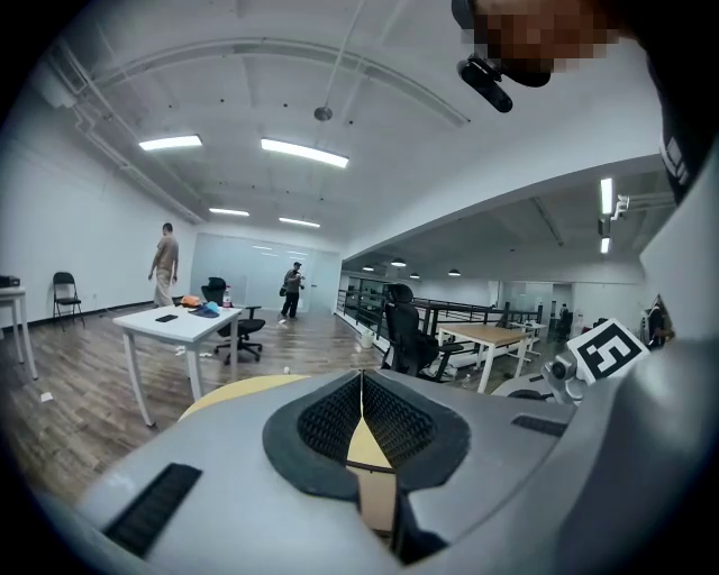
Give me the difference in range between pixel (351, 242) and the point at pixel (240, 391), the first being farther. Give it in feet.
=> approx. 17.0 feet
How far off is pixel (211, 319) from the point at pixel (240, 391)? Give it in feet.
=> approx. 2.8 feet
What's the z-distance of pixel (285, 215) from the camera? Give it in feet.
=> approx. 18.1 feet
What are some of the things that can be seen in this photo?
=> There are people, tables, office chairs, a folding chair, ceiling lights, a black-and-white square marker and a gripper.
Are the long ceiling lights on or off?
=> The long ceiling lights are on.
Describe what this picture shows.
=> A fisheye view over a grey gripper with dark textured pads shows a large white-walled office room with wood-look flooring, tables, chairs and a few people.
